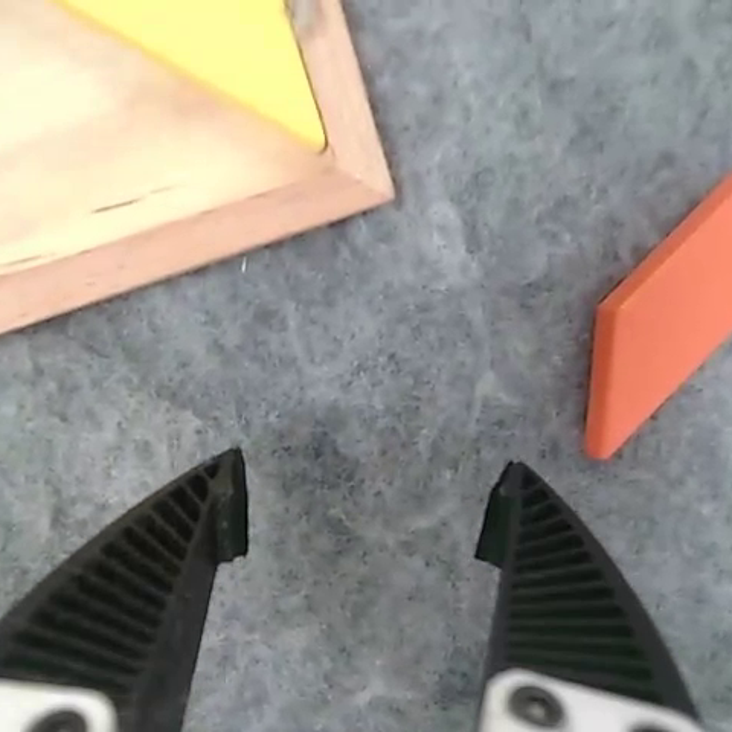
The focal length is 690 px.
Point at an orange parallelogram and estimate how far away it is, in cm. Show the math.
Location: (673, 314)
Opposite edges: (633, 269), (714, 349)
Size in the image = √((714 - 633)² + (349 - 269)²) = 114 px
Physical size ≈ 2.7 cm
Depth = focal length × physical size / size in the image = 690 × 2.7 / 114 = 16.3 cm
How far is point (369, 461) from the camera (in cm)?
15.6
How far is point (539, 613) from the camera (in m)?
0.092
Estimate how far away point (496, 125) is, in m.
0.152
